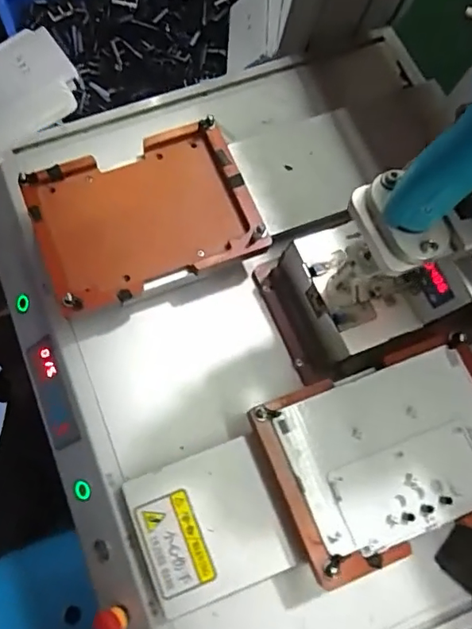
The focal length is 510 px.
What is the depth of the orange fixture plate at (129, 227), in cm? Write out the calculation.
Edges: (38, 249), (246, 184)
Actual span ≈ 22.5 cm
Span in the image = √((246 − 38)² + (249 − 184)²) = 218 px
Distance from the camera = focal length × actual span ÷ span in the image = 510 × 22.5 ÷ 218 = 52.6 cm
